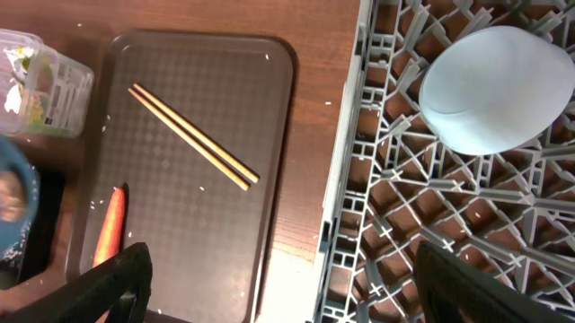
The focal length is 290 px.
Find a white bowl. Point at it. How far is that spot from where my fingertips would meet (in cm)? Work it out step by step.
Where the fingertips would meet: pixel (284, 266), depth ~ 9.5 cm
White bowl: pixel (498, 85), depth ~ 24.3 cm
Ahead = object depth - fingertip depth = 24.3 - 9.5 = 14.8 cm
Right of the fingertips ~ 18.0 cm
Down from the fingertips ~ -9.7 cm
Distance = sqrt(ahead**2 + right**2 + down**2) = sqrt(14.8**2 + 18.0**2 + (-9.7)**2) = 25.2 cm
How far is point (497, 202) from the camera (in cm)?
31.8
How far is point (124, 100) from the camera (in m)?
0.440
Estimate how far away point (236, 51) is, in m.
0.406
